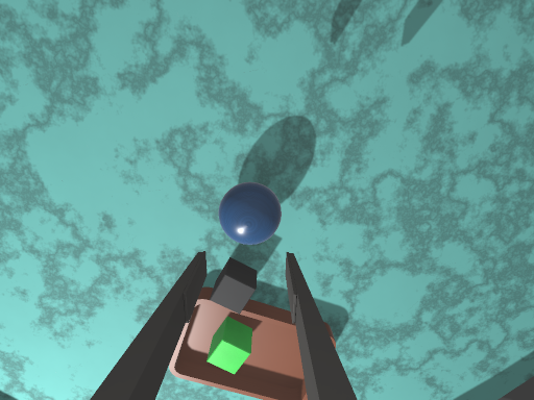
how far sideways is the cube @ column 231, row 345 from the tool tip
Answer in a sentence.
Answer: Measured left/right from the fingertips, the cube @ column 231, row 345 sits 1.0 inches left.
what sideways move puts the gripper in line with the tray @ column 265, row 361? Answer in a sentence.
Answer: Taken left-right from the claw, the tray is located 0.5 inches right.
In the left-right direction, how far is the cube @ column 235, row 285 from the fingers? Answer in a sentence.
Answer: The off-center distance of the cube @ column 235, row 285 from the gripper centerline is 0.7 inches left.
What's the along-axis gap between the gripper tips and the tray? Answer in a sentence.
Answer: Looking down the gripper's axis, the fingertips are behind the tray by 4.3 inches.
Robot, how far are your fingertips from the ball? Answer in a sentence.
Answer: The ball lies roughly 2.3 inches from the fingertips.
Left or right of the claw is the surface at column 417, row 159? Answer in a sentence.
Answer: Relative to the end effector, the surface at column 417, row 159 falls on the right.
what's the side-to-side gap from the fingers to the surface at column 124, row 260
Answer in a sentence.
Answer: The TCP must translate sideways to align with the surface at column 124, row 260, by 5.9 inches left.
